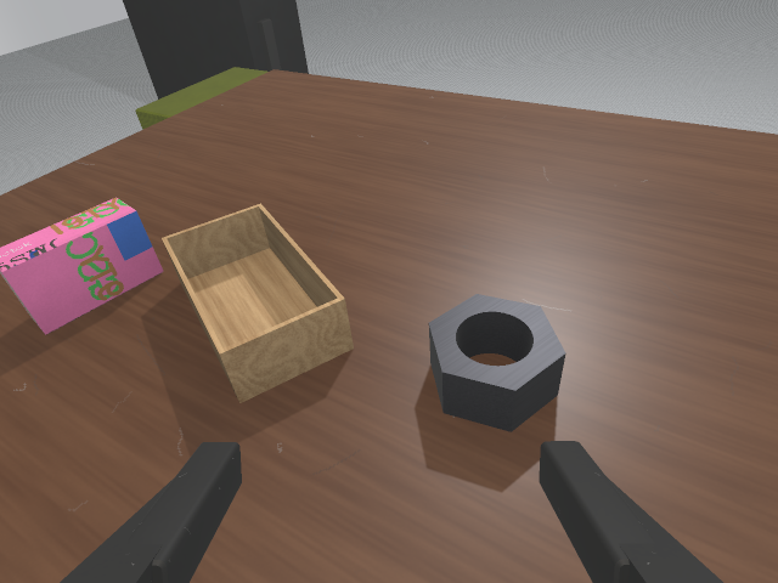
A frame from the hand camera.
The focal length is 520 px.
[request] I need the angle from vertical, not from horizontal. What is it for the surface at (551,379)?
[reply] Roughly 0 degrees
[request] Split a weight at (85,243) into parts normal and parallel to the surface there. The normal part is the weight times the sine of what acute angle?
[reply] Roughly 0 degrees
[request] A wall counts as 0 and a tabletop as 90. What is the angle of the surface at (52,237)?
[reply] Roughly 90 degrees
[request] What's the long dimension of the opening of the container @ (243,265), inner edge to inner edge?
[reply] Roughly 3.1 inches
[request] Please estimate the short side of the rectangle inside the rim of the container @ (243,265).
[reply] Roughly 1.6 inches
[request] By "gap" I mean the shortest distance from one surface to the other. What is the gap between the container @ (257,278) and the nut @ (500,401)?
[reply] Roughly 1.2 inches
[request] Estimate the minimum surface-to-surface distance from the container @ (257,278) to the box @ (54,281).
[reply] Roughly 0.6 inches
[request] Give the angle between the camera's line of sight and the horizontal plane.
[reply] Roughly 39 degrees
